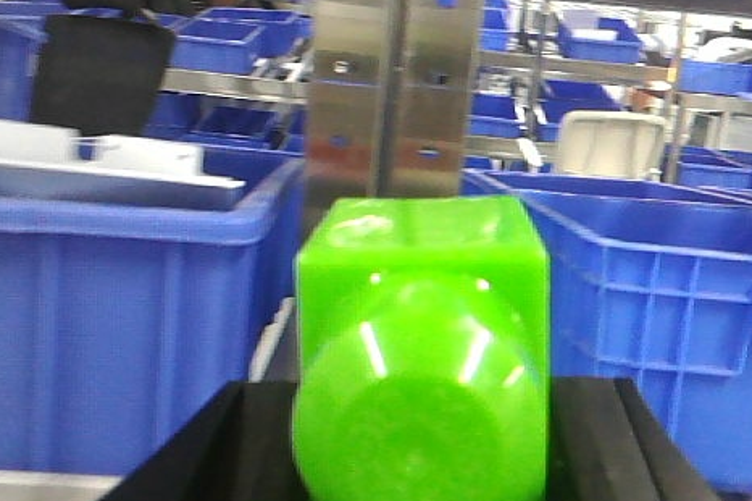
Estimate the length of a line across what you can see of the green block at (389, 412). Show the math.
Physical size ≈ 3.0 cm
Opposite edges: (292, 412), (549, 412)
Size in the image = 549 − 292 = 257 px
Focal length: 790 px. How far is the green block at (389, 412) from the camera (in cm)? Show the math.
Distance from the camera = focal length × physical size ÷ size in the image = 790 × 3.0 ÷ 257 = 9.2 cm
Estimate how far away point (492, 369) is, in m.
0.088
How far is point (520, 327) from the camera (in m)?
0.097
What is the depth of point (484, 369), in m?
0.087
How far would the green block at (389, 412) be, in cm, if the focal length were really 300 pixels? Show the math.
Distance from the camera = focal length × physical size ÷ size in the image = 300 × 3.0 ÷ 257 = 3.5 cm
